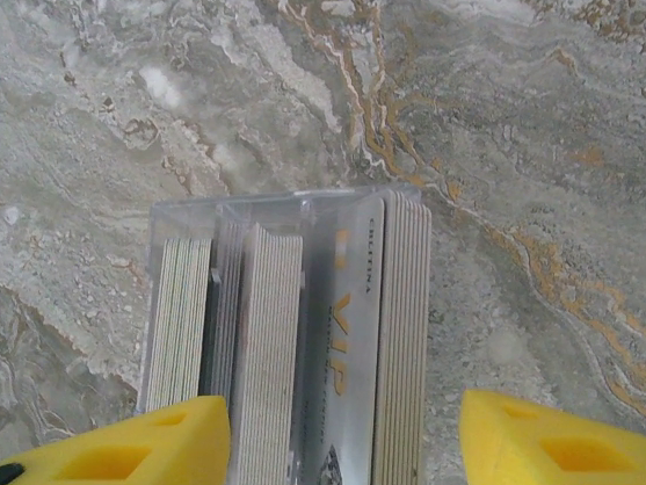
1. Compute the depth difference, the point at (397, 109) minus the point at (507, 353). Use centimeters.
2.6
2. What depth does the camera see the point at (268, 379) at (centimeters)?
12.6
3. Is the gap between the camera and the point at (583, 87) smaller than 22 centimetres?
Yes.
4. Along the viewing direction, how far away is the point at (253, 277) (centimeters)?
12.7
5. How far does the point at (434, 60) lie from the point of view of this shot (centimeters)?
18.2
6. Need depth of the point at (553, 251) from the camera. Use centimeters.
15.7
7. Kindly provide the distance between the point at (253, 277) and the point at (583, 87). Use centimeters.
13.6
